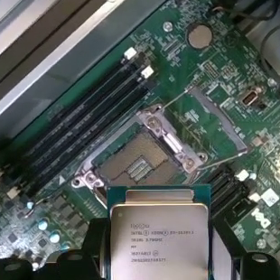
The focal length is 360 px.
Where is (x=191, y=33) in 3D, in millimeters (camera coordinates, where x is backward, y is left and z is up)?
(-294, -43, 89)

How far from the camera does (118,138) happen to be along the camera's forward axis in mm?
306

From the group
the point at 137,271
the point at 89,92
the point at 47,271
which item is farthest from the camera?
the point at 89,92

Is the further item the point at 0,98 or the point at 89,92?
the point at 89,92

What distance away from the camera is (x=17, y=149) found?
0.306m

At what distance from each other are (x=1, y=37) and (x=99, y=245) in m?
0.263

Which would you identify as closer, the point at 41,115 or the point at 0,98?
the point at 0,98

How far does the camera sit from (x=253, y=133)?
1.017ft

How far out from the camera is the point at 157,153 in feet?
0.996

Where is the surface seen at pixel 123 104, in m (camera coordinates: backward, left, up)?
(-0.303, 0.014, 0.031)

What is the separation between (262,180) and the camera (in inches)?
12.40

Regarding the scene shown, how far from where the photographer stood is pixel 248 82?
1.003 feet

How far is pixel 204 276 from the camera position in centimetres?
13.9

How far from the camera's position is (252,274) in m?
0.097

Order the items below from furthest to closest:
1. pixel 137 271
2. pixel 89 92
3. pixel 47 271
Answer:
pixel 89 92, pixel 137 271, pixel 47 271

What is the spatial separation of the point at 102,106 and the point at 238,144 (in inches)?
4.81

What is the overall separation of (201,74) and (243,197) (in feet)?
0.366

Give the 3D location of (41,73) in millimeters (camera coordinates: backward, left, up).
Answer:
(-151, 43, 29)

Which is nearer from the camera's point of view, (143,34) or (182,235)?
(182,235)

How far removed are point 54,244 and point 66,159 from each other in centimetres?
7.7

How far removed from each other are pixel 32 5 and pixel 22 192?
0.552 feet

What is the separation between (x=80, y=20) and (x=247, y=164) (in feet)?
0.705

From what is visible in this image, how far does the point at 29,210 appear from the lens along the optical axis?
1.024 ft
